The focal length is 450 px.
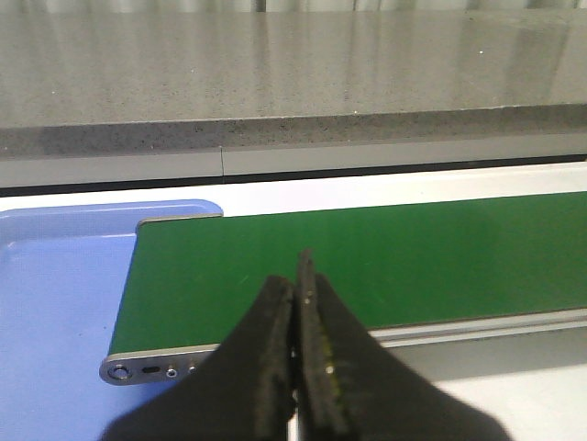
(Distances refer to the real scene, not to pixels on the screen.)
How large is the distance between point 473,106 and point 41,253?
546mm

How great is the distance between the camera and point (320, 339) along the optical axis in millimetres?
82

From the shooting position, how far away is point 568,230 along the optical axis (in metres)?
0.410

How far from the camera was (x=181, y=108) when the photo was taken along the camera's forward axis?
1.918ft

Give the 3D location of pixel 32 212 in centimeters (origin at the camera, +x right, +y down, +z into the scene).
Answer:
(-28.3, 1.4, 49.1)

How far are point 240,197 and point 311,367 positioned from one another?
1.672 ft

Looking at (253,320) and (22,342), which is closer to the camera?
(253,320)

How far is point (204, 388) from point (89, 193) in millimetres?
580

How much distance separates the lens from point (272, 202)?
574mm

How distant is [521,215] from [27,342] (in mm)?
459

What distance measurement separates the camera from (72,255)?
1.576 feet

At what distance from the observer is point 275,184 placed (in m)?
0.611

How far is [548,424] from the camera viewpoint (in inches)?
13.25

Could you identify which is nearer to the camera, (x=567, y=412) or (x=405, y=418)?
(x=405, y=418)

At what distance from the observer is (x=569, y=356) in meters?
0.389

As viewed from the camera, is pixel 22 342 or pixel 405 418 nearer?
pixel 405 418

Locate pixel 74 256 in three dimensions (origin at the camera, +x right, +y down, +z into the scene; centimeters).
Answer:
(-23.2, 6.0, 47.9)

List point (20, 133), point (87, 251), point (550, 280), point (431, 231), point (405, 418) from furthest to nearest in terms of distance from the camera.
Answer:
point (20, 133) → point (87, 251) → point (431, 231) → point (550, 280) → point (405, 418)

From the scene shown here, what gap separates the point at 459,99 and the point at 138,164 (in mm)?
435

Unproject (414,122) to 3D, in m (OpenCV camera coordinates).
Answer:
(0.157, -0.101, 0.592)

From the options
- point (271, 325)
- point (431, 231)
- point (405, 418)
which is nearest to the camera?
point (405, 418)

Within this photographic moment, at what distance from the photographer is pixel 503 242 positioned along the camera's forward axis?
40.3 centimetres

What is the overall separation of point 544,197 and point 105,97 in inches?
21.46
